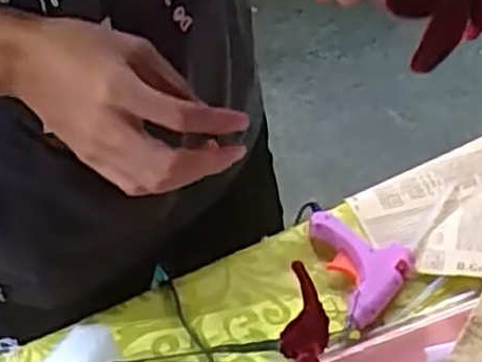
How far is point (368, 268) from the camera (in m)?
0.752
